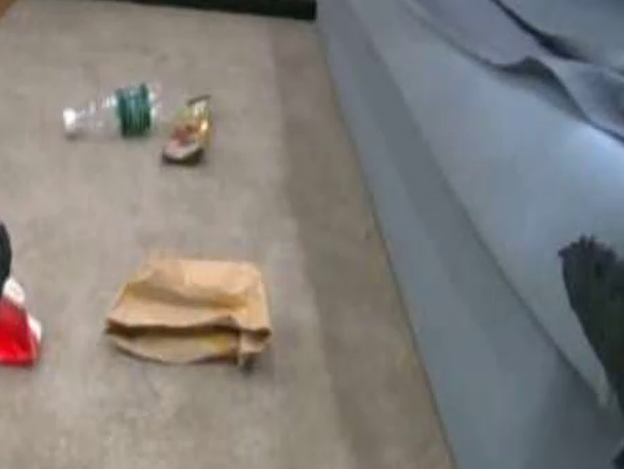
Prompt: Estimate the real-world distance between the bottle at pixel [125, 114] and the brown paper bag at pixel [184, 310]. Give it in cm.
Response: ~49.8cm.

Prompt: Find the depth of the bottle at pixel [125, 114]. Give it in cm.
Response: ~117.8cm.

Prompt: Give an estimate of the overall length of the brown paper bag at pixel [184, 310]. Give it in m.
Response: ~0.178m.

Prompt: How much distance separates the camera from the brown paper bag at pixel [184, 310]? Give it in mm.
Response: ~757mm.

